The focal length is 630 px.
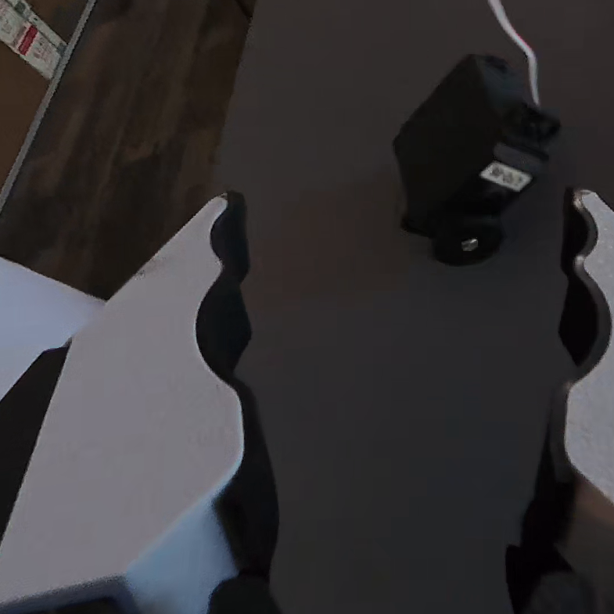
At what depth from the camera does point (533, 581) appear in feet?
0.46

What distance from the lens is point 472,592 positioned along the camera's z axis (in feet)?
0.49

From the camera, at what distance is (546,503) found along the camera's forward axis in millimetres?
147

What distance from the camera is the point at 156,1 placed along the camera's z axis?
290.3 centimetres

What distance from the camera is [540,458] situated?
5.96 inches
